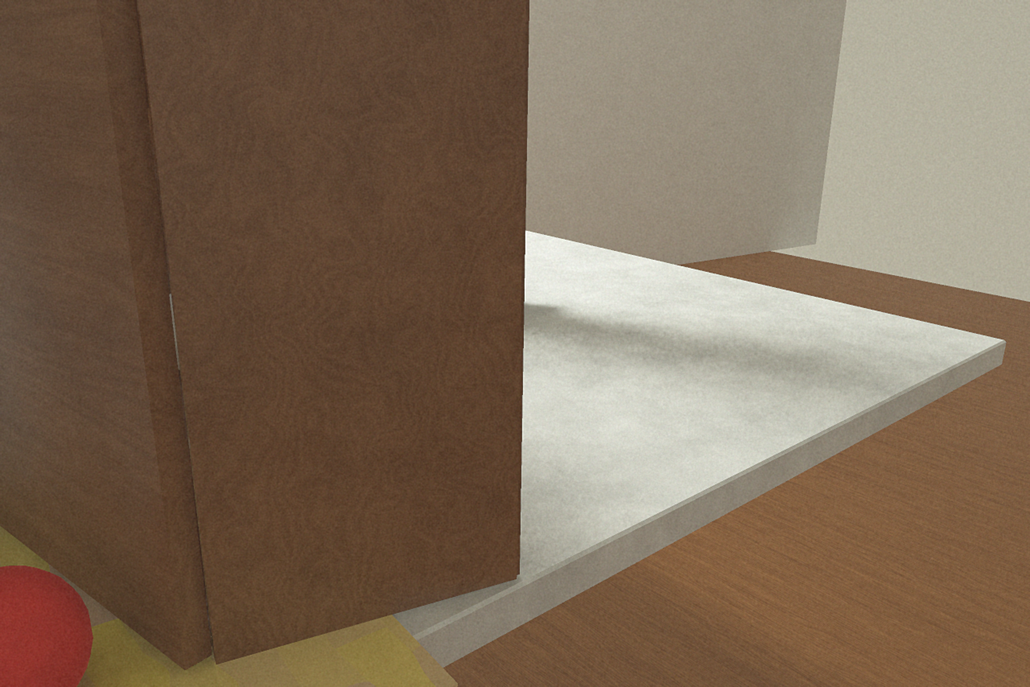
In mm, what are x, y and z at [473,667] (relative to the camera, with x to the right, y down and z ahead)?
(-80, 624, 1654)

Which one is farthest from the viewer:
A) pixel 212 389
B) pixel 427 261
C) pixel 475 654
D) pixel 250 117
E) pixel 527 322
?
pixel 475 654

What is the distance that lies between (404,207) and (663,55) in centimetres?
438.5

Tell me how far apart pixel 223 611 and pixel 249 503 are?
5.4cm

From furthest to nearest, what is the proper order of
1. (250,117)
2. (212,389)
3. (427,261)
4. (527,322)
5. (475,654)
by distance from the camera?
(475,654), (527,322), (427,261), (212,389), (250,117)

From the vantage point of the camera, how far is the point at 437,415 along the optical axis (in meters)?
0.42

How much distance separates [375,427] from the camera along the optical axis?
403 mm

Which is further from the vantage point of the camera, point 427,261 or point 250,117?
point 427,261

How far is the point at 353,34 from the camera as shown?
1.139 ft

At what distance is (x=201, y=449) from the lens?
368mm

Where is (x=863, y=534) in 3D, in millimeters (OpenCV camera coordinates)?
(868, 475, 2137)

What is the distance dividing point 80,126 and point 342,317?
4.96 inches

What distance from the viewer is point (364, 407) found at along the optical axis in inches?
15.64

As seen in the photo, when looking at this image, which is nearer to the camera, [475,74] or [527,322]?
[475,74]

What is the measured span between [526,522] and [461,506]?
3.98 inches

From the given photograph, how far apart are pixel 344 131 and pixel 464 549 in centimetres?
22.0

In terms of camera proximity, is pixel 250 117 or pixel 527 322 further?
pixel 527 322

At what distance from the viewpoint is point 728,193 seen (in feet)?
16.30

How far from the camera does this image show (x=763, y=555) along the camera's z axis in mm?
2041

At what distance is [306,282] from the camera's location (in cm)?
36.8

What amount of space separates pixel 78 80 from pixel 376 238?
0.13 meters

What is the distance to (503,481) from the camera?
1.464ft

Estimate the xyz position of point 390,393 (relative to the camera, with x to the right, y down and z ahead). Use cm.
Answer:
(-5.8, 2.4, 40.2)
